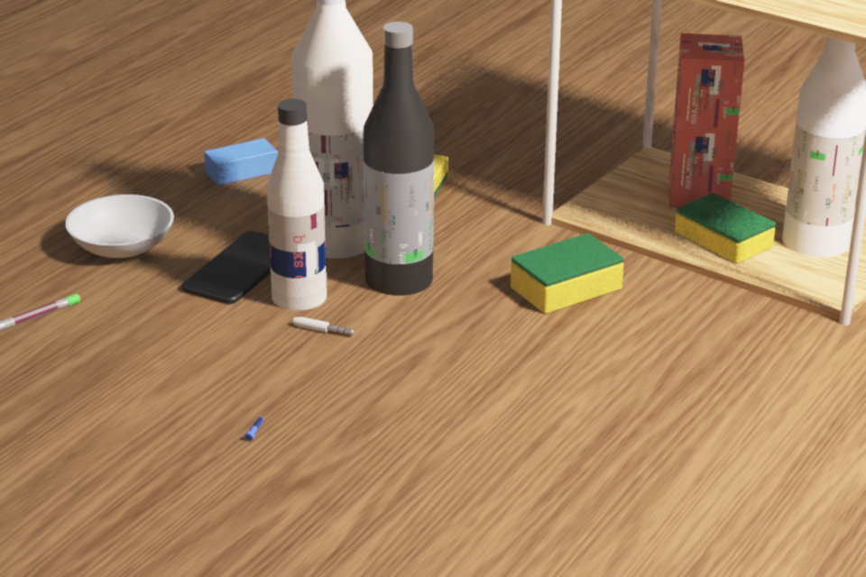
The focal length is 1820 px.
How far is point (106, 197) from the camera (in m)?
2.13
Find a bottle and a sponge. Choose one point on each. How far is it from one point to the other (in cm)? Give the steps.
Bottle: at (399, 177), depth ≈ 193.2 cm
Sponge: at (566, 272), depth ≈ 197.2 cm
Difference across the image ≈ 20.7 cm
Depth difference = 197.2 − 193.2 = 4.0 cm
Distance = √(difference across the image² + depth difference²) = √(20.7² + 4.0²) = 21.1 cm
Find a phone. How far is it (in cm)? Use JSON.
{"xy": [233, 270], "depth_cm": 203.7}
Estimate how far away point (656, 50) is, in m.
2.24
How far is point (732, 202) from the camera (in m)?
2.11
